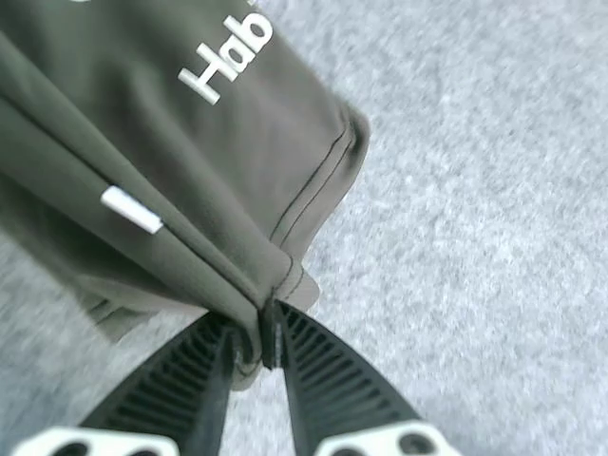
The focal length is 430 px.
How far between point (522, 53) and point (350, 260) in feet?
0.53

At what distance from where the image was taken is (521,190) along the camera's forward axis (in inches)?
9.84

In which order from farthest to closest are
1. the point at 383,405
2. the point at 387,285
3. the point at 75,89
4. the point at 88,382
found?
the point at 387,285 > the point at 88,382 > the point at 75,89 > the point at 383,405

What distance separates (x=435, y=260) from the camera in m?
0.23

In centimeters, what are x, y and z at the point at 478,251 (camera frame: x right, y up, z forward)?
(9.4, -1.3, 24.0)

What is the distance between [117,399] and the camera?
84 mm

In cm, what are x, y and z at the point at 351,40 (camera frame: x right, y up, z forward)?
(2.0, 9.4, 21.6)

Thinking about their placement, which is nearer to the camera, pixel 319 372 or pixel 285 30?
pixel 319 372

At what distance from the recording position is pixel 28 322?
172 mm

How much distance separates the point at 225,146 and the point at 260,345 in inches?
2.90

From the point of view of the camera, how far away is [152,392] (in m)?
0.09

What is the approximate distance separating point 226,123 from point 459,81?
0.14m

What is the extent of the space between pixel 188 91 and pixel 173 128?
0.049 feet

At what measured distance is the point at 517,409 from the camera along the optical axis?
0.817 ft

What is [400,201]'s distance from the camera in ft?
0.74

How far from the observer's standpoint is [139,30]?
15.1 cm

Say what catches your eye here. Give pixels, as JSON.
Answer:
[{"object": "small white tag", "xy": [131, 210]}]

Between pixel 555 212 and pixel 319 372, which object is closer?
pixel 319 372
